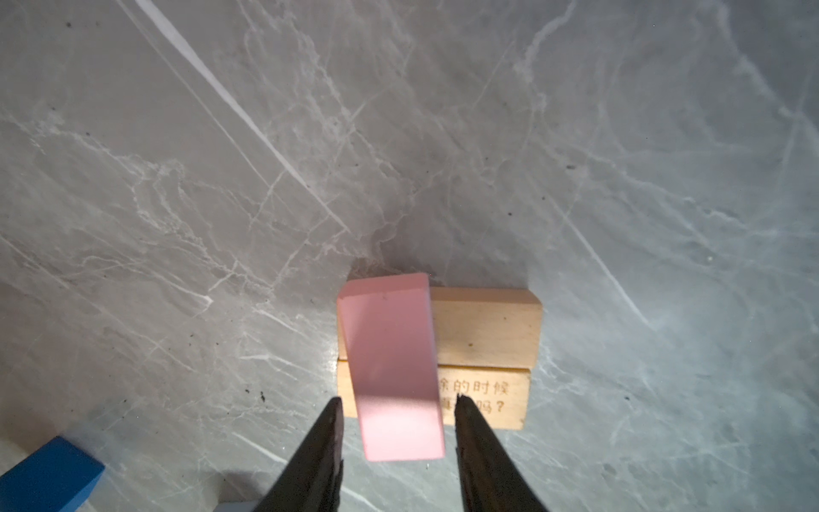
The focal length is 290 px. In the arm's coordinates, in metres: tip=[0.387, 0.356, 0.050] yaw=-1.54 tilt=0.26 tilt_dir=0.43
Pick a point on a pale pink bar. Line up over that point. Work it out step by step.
Pale pink bar: at (385, 310)
Going straight down, the gripper lands at: (398, 405)
Error right in the picture ≈ -0.004 m
Error up in the picture ≈ 0.032 m
Picture right, in the arm's axes = (cos(yaw), sin(yaw)) = (cos(-1.54), sin(-1.54)) = (0.031, -1.000)
Picture up, in the arm's axes = (-sin(yaw), cos(yaw)) = (1.000, 0.031)
Move = error right × picture right + error up × picture up = -0.004 × (0.031, -1.000) + 0.032 × (1.000, 0.031) = (0.032, 0.005) m
Goal = tip + move = (0.387, 0.356) + (0.032, 0.005) = (0.419, 0.361) m
Distance to move = √(0.032² + 0.005²) = 0.032 m
Lined up before the move (within 0.02 m)? 0.032 ≥ 0.02, so no
